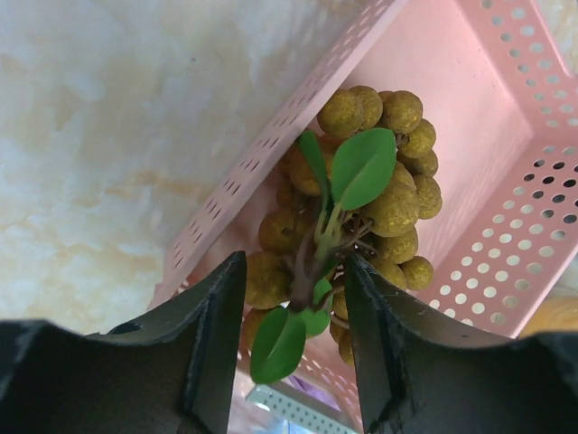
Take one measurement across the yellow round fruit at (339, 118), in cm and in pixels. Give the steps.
Real span ≈ 2.1 cm
Opposite edges: (327, 134), (357, 97)
Span in pixels = sqrt((357 - 327)^2 + (134 - 97)^2) = 48 px
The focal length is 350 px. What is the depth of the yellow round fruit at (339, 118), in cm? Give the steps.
Depth = focal length * real span / span in pixels = 350 * 2.1 / 48 = 15.3 cm
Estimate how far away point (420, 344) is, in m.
0.059
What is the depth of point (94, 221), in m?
0.201
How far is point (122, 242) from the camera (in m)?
0.208
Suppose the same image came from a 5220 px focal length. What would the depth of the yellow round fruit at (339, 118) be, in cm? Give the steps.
Depth = focal length * real span / span in pixels = 5220 * 2.1 / 48 = 228.4 cm
